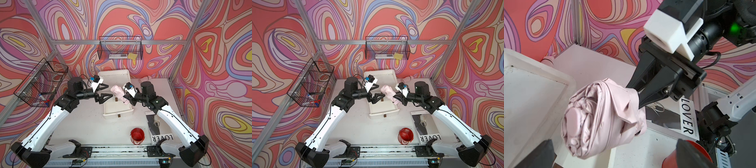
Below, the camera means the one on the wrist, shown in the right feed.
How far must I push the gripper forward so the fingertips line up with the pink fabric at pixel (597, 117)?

1.4 in

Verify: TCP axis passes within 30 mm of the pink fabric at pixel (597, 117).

yes

